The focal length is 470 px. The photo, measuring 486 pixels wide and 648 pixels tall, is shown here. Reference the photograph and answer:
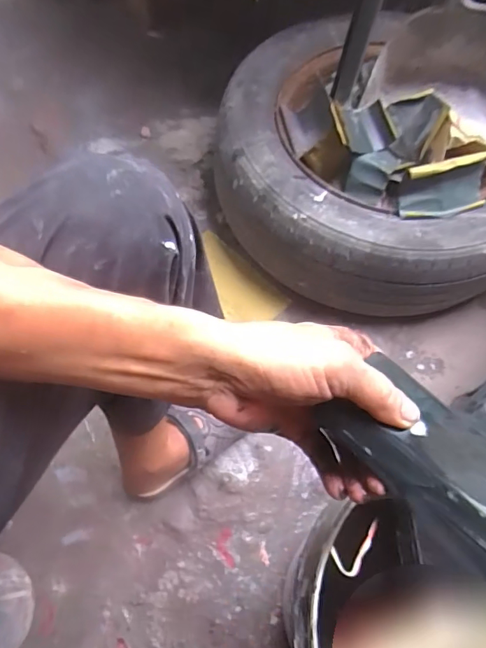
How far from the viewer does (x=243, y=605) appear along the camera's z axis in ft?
2.052

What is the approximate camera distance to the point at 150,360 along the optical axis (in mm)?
271

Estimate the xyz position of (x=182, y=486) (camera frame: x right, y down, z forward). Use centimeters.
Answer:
(-9.5, 25.3, 68.5)

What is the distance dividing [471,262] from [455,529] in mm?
549

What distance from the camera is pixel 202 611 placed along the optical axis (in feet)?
2.031

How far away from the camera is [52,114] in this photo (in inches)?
40.60

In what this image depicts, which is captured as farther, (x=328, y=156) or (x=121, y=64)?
(x=121, y=64)

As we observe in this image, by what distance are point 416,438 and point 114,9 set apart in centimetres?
131.6

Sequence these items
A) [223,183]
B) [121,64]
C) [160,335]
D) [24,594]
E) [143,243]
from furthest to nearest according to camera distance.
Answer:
[121,64]
[223,183]
[24,594]
[143,243]
[160,335]

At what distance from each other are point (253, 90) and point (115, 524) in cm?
74.0

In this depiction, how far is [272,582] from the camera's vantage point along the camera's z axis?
2.118 feet

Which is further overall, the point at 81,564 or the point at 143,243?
the point at 81,564

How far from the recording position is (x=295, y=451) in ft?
2.410

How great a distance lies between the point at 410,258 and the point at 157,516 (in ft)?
1.758

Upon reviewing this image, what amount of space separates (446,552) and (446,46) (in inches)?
34.88

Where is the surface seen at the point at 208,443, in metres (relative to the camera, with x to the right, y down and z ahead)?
(-0.052, 0.177, 0.655)

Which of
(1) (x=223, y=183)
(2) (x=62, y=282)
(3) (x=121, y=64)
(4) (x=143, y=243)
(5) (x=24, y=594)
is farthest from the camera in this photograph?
(3) (x=121, y=64)

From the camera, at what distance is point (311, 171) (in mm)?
793

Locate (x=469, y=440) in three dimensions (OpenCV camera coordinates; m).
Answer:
(0.141, 0.076, 0.295)

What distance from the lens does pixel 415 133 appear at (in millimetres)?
801

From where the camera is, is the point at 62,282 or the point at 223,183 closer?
the point at 62,282

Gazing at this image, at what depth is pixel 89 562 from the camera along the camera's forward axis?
0.645 meters

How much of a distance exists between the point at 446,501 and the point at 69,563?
23.20 inches
